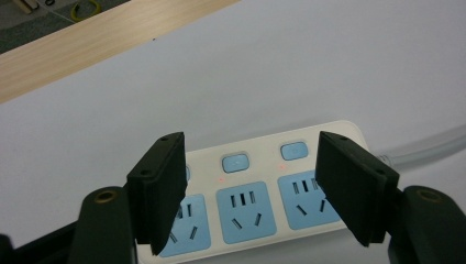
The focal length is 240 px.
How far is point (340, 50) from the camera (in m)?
0.231
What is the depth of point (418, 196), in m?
0.065
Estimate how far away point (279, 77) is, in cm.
22.5
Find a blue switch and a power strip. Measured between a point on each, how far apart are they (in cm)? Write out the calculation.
Blue switch: pixel (295, 151), depth ≈ 16.7 cm
Power strip: pixel (254, 205), depth ≈ 15.5 cm
Offset in the image plane ≈ 4.5 cm
Depth offset = 16.7 - 15.5 = 1.2 cm
Distance = √(offset in the image plane² + depth offset²) = √(4.5² + 1.2²) = 4.7 cm
